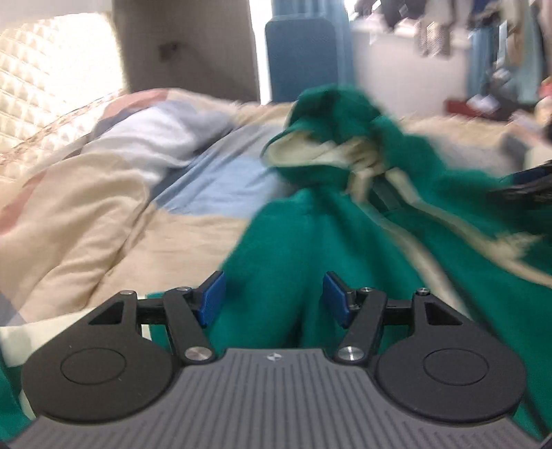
> Of the surface at (378, 70) and the surface at (259, 287), which lies nearer to the camera? Use a full sentence.
Of the surface at (378, 70) and the surface at (259, 287), nearest the camera position is the surface at (259, 287).
> What is the distance between the camera and the surface at (119, 62)? Use a full sentence.
The camera is separated from the surface at (119, 62) by 752 millimeters.
> How far off is the surface at (136, 252) from whoever took this picture? Use a full sentence.
The surface at (136, 252) is at a depth of 291 millimeters.
> Please tell me the depth of the surface at (293, 411) as seen from the camera. Use a full sentence.
In camera coordinates, the surface at (293, 411) has a depth of 42 millimeters.
> The surface at (366, 349) closer than 30 millimeters to the lens?
no
